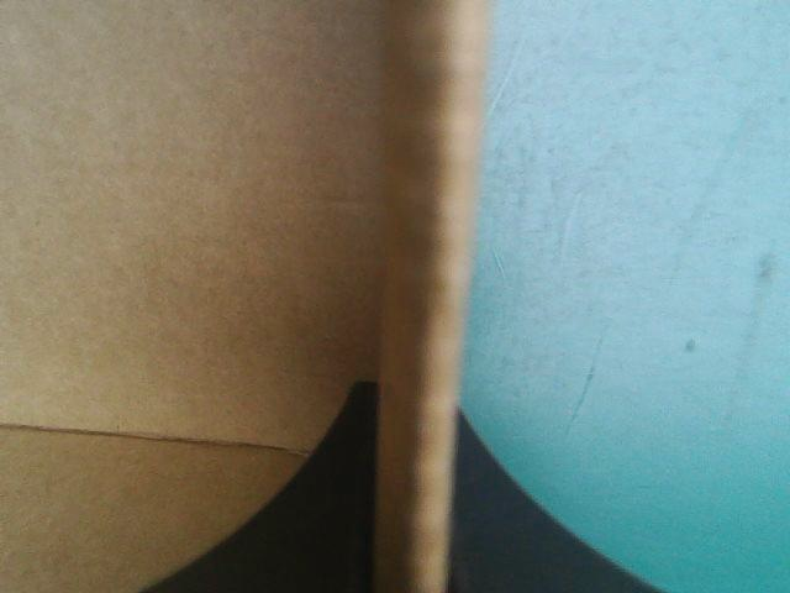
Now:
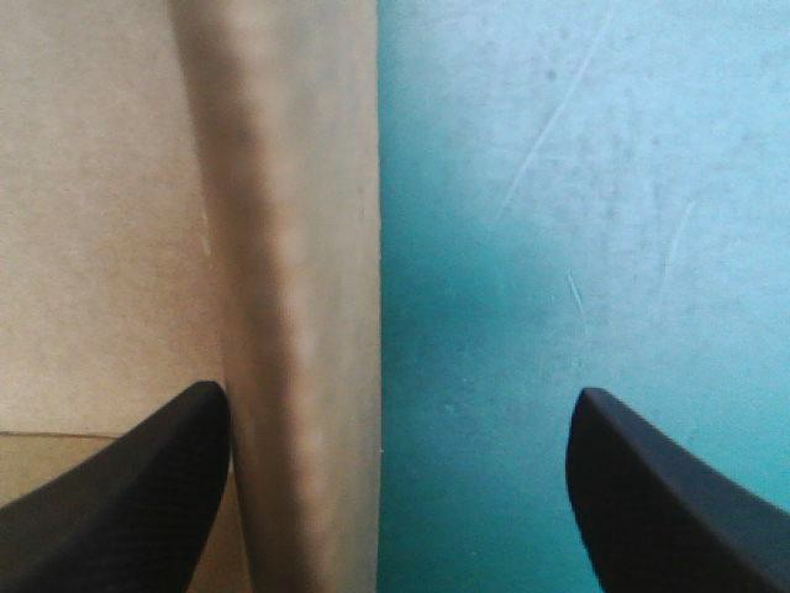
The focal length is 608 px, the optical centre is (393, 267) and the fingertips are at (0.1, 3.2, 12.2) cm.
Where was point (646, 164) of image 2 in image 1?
[544, 167]
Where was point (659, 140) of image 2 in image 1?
[553, 149]
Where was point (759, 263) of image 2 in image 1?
[632, 238]
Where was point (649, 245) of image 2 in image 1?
[550, 225]
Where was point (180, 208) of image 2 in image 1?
[226, 202]
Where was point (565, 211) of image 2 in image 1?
[489, 201]
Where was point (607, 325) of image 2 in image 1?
[523, 287]
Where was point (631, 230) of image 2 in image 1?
[536, 214]
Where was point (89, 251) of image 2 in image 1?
[131, 246]
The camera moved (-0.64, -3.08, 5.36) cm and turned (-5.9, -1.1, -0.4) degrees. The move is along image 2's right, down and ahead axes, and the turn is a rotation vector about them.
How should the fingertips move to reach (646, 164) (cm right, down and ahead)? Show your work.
Same point in image 1: (544, 167)
Lens distortion: small
Corrected for the turn = (544, 167) rotated by (5.9, 1.1, 0.4) degrees = (561, 102)
Shift in x = 561 - 646 = -85 px
Pixels from centre = 561 - 393 = 168 px
Depth = (focal length · move right - pixels from centre · move ahead) / shift = (608 · (-0.64) - 168 · 5.36) / (-85) = (-389.12 - 900.48) / (-85) = -1289.6 / (-85) = 15.2 cm
Right of the camera = (x - centre x) · depth / focal length = (646 - 393) · 15.2 / 608 = 6.3 cm
Down from the camera = (y - centre y) · depth / focal length = (164 - 267) · 15.2 / 608 = -2.6 cm
From the fingertips = (right, down, depth) - fingertips = (6.3, -2.6, 15.2) - (0.1, 3.2, 12.2) = (6.2, -5.8, 3.0) cm
Would the fingertips close on that exact spot? no
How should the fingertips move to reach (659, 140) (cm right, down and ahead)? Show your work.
Same point in image 1: (553, 149)
Lens distortion: small
Corrected for the turn = (553, 149) rotated by (5.9, 1.1, 0.4) degrees = (571, 83)
Shift in x = 571 - 659 = -88 px
Pixels from centre = 571 - 393 = 178 px
Depth = (focal length · move right - pixels from centre · move ahead) / shift = (608 · (-0.64) - 178 · 5.36) / (-88) = (-389.12 - 954.08) / (-88) = -1343.2 / (-88) = 15.3 cm
Right of the camera = (x - centre x) · depth / focal length = (659 - 393) · 15.3 / 608 = 6.7 cm
Down from the camera = (y - centre y) · depth / focal length = (140 - 267) · 15.3 / 608 = -3.2 cm
From the fingertips = (right, down, depth) - fingertips = (6.7, -3.2, 15.3) - (0.1, 3.2, 12.2) = (6.6, -6.4, 3.1) cm
Would the fingertips close on that exact spot? no
